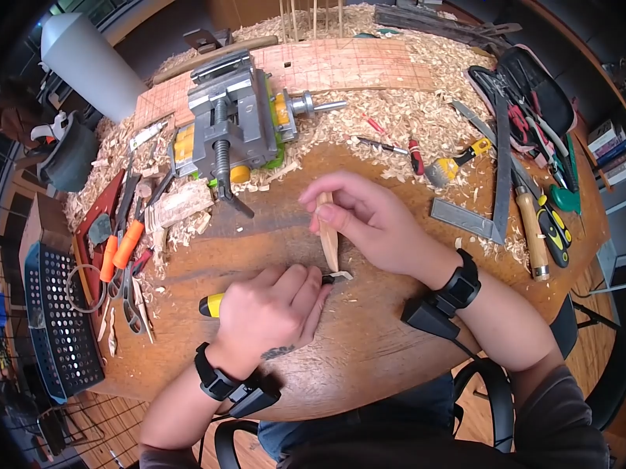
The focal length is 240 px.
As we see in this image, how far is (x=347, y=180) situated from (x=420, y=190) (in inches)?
5.51

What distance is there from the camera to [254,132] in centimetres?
21.6

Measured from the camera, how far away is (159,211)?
29.5 centimetres

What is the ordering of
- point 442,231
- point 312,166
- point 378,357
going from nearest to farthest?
point 378,357 → point 442,231 → point 312,166

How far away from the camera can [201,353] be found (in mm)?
227

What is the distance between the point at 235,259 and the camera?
0.975 feet

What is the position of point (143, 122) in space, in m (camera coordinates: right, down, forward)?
(-0.318, -0.214, 0.333)

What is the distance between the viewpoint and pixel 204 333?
11.09 inches

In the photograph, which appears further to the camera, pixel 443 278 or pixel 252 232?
pixel 252 232

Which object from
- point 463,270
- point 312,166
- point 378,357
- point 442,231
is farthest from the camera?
point 312,166

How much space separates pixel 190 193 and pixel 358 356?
1.004ft

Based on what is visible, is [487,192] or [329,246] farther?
[487,192]

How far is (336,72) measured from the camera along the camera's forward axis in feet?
1.04

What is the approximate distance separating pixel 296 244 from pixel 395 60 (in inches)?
13.54

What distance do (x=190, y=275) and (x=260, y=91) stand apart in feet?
0.84

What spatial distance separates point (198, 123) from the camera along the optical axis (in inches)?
9.00

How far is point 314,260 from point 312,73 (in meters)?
0.29

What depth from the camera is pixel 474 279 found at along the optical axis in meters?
0.20

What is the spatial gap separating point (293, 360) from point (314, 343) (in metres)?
0.03

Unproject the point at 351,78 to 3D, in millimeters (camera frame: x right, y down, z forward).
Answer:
(55, -244, 316)

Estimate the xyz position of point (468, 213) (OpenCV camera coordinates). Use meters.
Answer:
(0.206, -0.032, 0.274)

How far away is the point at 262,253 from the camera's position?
11.65 inches
